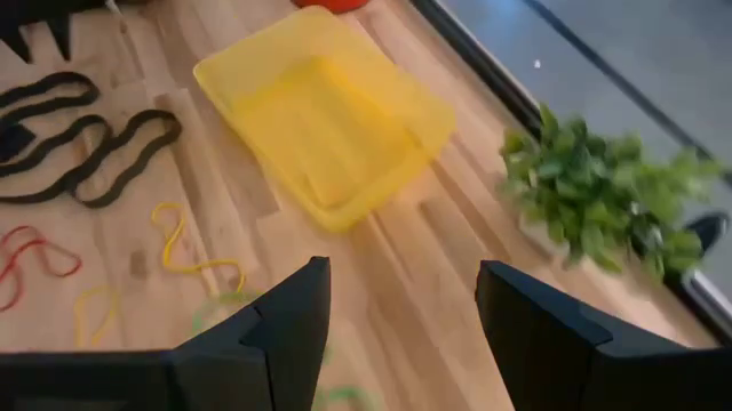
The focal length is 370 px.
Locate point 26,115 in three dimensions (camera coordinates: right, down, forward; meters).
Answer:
(-0.427, -0.112, 0.453)

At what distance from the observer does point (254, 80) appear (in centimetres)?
47.7

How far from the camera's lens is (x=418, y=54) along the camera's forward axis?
20.71 inches

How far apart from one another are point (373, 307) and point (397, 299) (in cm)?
2.5

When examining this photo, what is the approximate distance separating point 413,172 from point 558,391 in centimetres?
35.6

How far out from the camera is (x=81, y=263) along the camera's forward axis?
37.2 centimetres

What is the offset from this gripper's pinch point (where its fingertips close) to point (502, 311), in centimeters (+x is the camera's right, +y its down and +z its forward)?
(2.0, 0.6, -2.2)

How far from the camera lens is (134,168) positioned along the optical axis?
1.388 feet

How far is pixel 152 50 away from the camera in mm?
513

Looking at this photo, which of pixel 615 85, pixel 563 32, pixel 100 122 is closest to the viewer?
pixel 100 122

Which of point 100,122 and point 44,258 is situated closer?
point 44,258

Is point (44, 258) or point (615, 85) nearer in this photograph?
point (44, 258)

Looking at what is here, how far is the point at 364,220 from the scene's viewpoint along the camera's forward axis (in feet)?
1.330

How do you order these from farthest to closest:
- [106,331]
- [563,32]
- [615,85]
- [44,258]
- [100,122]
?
[563,32]
[615,85]
[100,122]
[44,258]
[106,331]

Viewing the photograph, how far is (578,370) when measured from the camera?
61mm

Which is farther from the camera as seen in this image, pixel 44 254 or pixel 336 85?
pixel 336 85

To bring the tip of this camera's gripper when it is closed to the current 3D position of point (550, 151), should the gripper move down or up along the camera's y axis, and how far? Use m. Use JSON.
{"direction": "up", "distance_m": 0.064}

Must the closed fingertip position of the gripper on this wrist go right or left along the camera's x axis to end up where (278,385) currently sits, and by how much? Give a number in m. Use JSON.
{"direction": "left", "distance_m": 0.027}

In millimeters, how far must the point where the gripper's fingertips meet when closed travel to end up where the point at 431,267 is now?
282

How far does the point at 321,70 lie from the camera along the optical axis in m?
0.503

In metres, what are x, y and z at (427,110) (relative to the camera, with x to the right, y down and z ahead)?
(0.062, -0.111, 0.429)

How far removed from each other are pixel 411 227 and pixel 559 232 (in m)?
0.155

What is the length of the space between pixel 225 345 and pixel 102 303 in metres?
0.387

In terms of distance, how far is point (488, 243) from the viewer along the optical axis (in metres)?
0.398

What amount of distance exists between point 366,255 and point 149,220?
23.6 cm

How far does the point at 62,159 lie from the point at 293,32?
1.021ft

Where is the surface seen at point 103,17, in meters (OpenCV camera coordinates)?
(-0.397, -0.278, 0.541)
